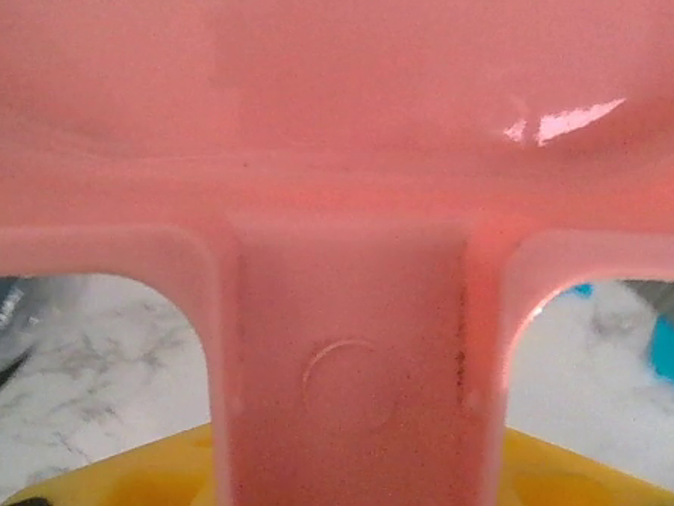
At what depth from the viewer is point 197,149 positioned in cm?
8.0

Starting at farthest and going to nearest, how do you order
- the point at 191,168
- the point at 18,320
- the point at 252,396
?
the point at 18,320, the point at 191,168, the point at 252,396

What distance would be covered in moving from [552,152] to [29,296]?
258mm

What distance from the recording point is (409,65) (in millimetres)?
79

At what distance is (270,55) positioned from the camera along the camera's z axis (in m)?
0.08

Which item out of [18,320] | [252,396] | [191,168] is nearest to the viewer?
[252,396]

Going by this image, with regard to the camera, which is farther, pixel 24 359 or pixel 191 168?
pixel 24 359

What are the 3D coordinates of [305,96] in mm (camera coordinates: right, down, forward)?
(-4, -21, 79)

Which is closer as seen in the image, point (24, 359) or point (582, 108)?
point (582, 108)

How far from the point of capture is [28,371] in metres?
0.28

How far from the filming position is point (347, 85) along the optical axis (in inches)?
3.12

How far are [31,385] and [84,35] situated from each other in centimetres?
25.2

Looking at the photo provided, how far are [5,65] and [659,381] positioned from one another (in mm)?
304

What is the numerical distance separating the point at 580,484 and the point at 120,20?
81 mm

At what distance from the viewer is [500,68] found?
79 mm

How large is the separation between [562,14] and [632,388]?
0.26 metres

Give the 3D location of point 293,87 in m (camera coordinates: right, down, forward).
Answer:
(-0.006, -0.022, 0.079)

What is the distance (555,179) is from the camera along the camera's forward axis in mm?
75

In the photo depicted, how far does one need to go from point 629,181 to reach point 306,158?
0.135ft

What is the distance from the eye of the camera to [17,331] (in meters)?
0.27

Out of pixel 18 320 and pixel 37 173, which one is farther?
pixel 18 320

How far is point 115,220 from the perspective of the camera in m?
0.05

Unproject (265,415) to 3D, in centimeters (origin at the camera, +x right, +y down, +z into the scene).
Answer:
(-0.7, 1.5, 5.5)
